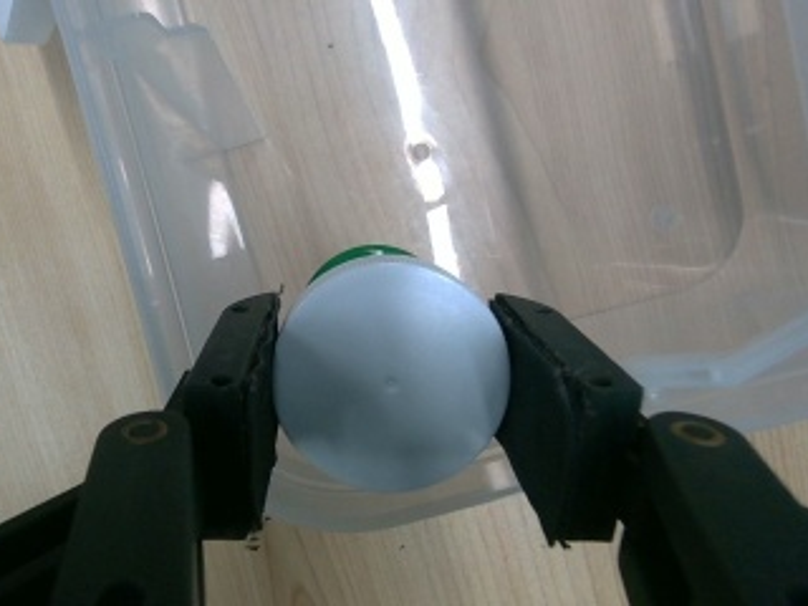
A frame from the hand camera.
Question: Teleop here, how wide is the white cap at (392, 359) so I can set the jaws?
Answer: 37 mm

